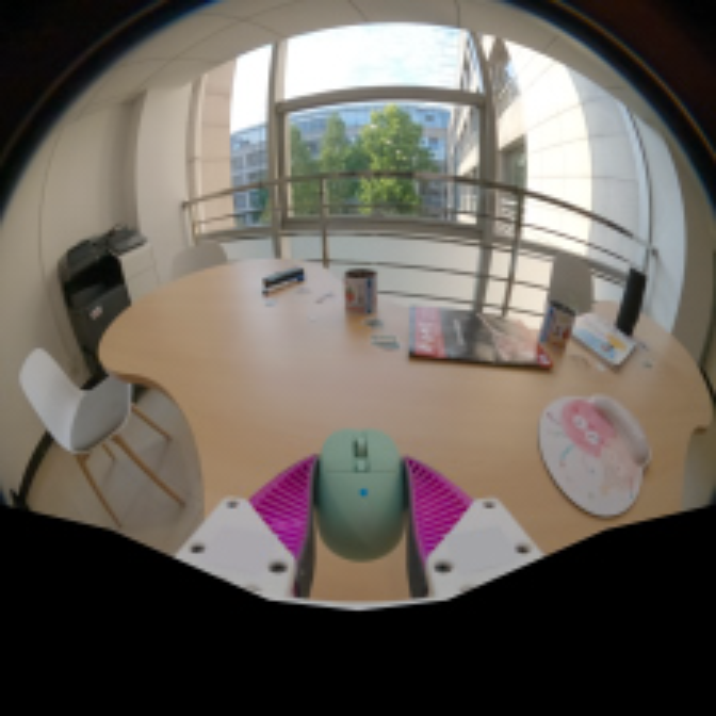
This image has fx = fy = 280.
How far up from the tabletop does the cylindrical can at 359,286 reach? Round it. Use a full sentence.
As it sits, the cylindrical can at 359,286 is 3 inches tall.

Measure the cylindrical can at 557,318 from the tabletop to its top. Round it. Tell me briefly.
The cylindrical can at 557,318 stands 3 inches high.

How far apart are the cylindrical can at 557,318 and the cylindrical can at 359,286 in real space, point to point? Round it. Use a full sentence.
Going straight from the cylindrical can at 557,318 to the cylindrical can at 359,286 covers 17 inches.

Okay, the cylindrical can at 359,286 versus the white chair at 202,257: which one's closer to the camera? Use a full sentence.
Weighing the cylindrical can at 359,286 against the white chair at 202,257 for camera distance, the nearer is the cylindrical can.

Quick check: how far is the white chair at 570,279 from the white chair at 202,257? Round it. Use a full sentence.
distance from the white chair at 570,279 to the white chair at 202,257 is roughly 81 inches

